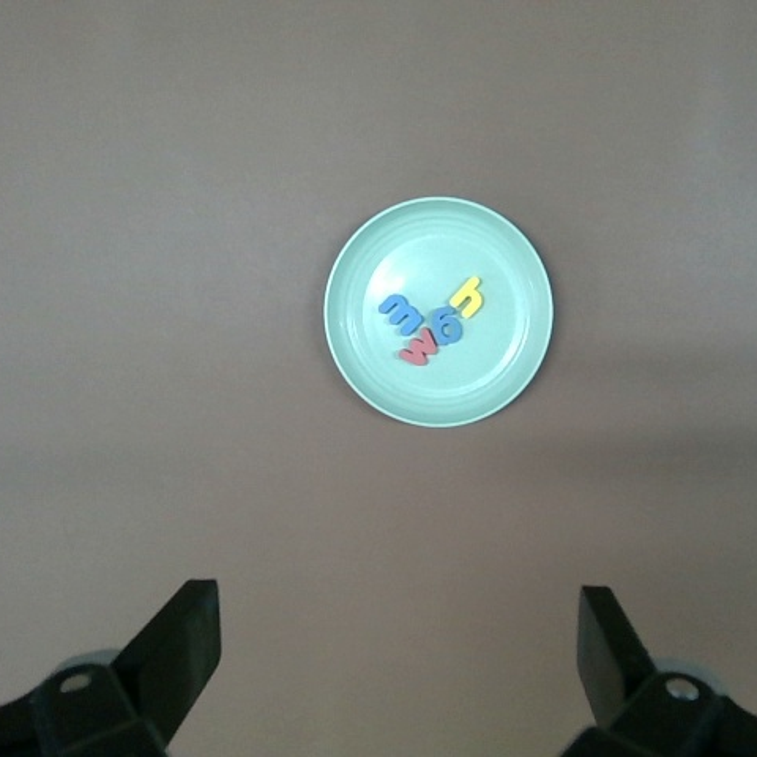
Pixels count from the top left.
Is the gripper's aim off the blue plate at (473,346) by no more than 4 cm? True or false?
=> false
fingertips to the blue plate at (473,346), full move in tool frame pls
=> 4.2 cm to the right, 6.3 cm up, 39.9 cm forward
